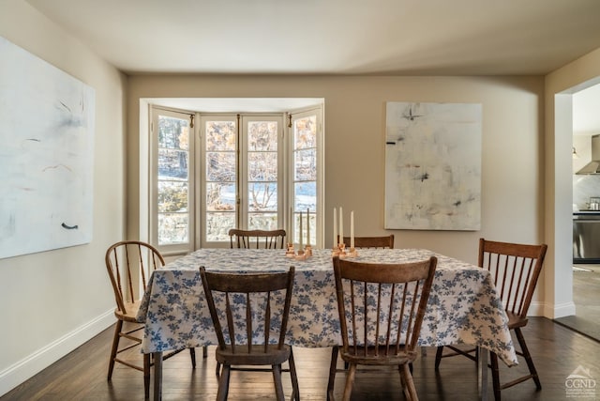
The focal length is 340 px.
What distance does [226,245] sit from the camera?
12.9ft

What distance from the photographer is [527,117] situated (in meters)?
3.50

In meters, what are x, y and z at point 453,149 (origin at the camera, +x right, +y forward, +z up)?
(1.56, 3.44, 0.52)

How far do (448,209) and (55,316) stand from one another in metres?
3.52

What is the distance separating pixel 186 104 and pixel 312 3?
78.1 inches

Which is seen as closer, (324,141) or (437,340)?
(437,340)

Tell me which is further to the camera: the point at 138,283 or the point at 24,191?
the point at 138,283

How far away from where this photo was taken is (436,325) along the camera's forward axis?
1739 mm

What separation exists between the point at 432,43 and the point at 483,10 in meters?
0.52

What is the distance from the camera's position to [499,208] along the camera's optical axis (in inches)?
137

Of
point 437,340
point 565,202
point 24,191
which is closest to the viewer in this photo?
point 437,340

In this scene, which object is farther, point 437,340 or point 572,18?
point 572,18

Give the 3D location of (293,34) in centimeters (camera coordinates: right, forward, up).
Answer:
(-5, 262, 129)

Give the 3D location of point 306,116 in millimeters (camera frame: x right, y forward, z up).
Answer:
(68, 3768, 931)

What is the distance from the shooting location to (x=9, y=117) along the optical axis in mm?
2020

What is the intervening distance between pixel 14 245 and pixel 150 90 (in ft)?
6.60

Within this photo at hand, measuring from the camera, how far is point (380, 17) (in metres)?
2.38

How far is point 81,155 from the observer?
2707mm

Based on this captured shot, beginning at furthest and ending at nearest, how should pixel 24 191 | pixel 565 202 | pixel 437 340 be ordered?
1. pixel 565 202
2. pixel 24 191
3. pixel 437 340

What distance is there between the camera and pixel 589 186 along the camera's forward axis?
6977 millimetres

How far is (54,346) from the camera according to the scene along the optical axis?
242cm

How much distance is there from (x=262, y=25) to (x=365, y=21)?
2.44 ft

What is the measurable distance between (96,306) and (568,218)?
4.57 meters
